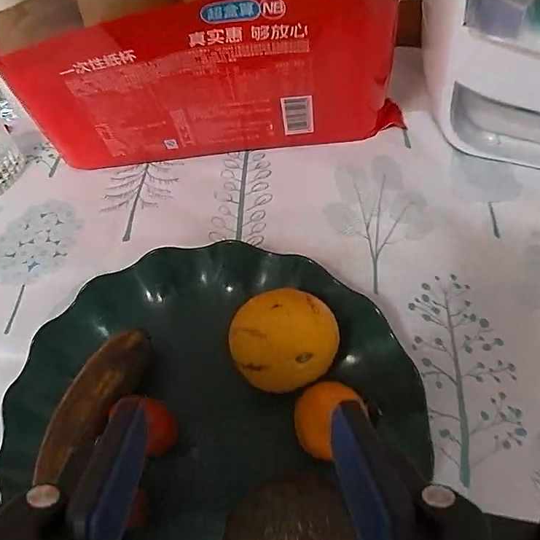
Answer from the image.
- What depth does the camera see the large orange near column 319, row 398 at? No need to be exact.
- It's about 202 millimetres away.
- how wide would u say the large yellow fruit near column 283, row 337 is
No need to be exact.
- I'd estimate 52 millimetres.
- Any idea how far the large yellow fruit near column 283, row 337 is from the large orange near column 319, row 398? No need to be exact.
- Straight line: 34 millimetres.
